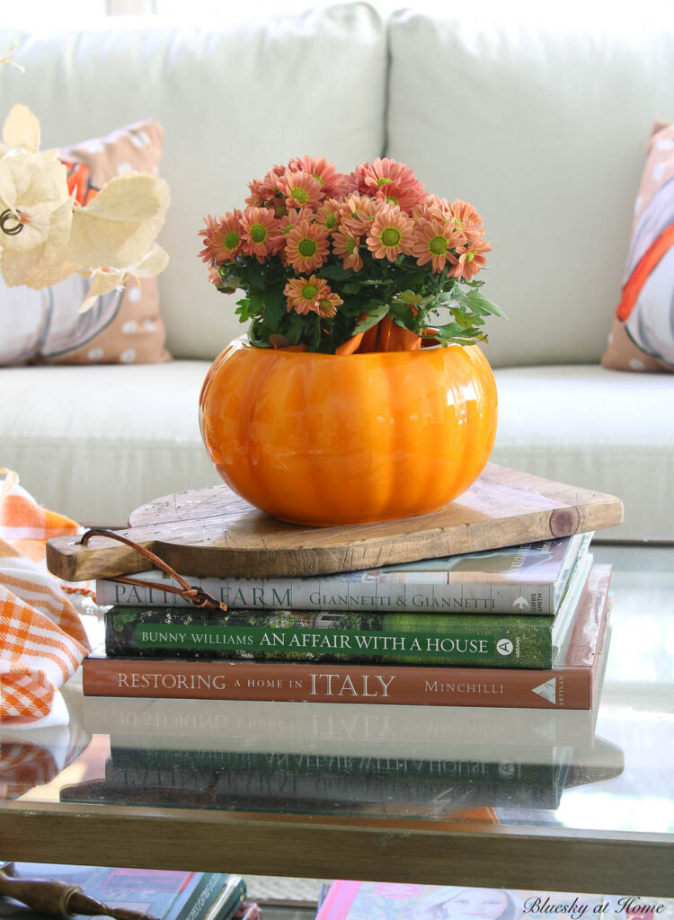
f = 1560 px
Give an estimate of the overall length of the green book @ (344, 633). Measure in inches. 10.3 in.
How far back from the lens is the stack of books @ (370, 633)? Measure in inches. 35.0 in.
If I'm looking through this camera, how far away is the wooden cutting board? Measure in inches. 35.4 in.
Which is larger when measured along its greatest length, the stack of books @ (370, 633) or the orange ceramic pumpkin vase? The stack of books.
What would the brown book @ (377, 679) measure tip to tip? Measure in inches. 11.6 in.
